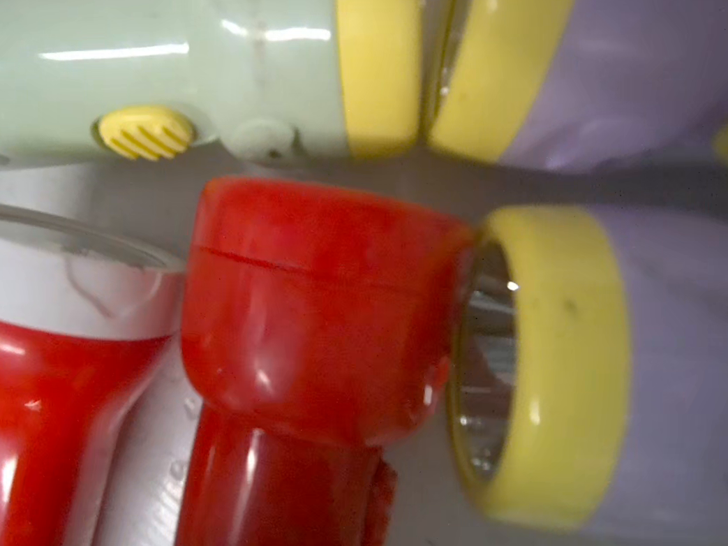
(1) Given the surface at (x=421, y=433) and the all-red flashlight at (x=301, y=336), return the one closer to the camera.
Solution: The all-red flashlight at (x=301, y=336) is closest.
(2) I'm wondering how far the surface at (x=405, y=418) is from the all-red flashlight at (x=301, y=336). Use cm.
Solution: The distance is about 1.9 cm.
(3) What's the z-distance of the surface at (x=405, y=418) from the camera (cm)?
Solution: Somewhere near 6.8 cm.
